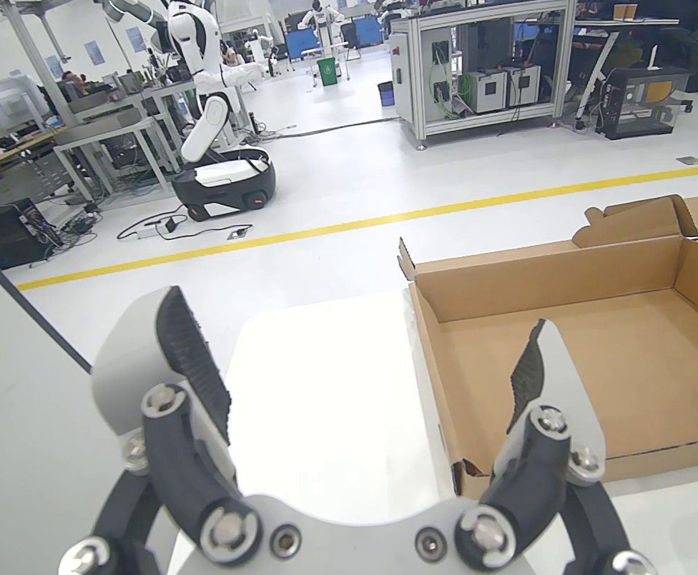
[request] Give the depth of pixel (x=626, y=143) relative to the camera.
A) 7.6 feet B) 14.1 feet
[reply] A
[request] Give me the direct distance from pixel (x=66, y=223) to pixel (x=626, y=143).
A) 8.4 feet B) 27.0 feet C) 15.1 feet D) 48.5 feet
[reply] C
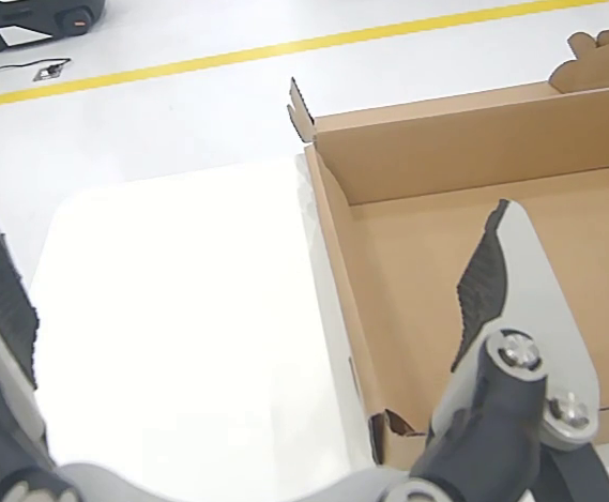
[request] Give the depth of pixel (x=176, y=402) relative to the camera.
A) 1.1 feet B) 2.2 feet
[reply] A
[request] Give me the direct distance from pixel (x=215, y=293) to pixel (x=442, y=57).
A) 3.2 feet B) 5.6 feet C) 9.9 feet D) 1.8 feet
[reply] B
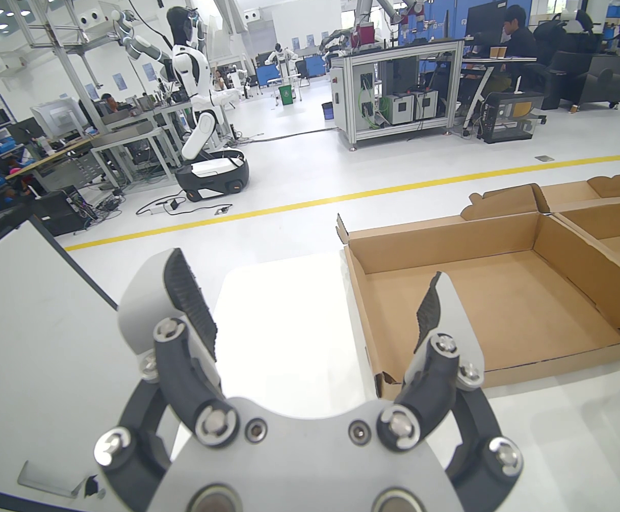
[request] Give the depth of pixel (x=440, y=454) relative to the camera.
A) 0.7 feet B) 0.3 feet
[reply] A
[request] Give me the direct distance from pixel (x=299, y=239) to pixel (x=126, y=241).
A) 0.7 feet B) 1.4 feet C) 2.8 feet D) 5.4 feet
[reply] D
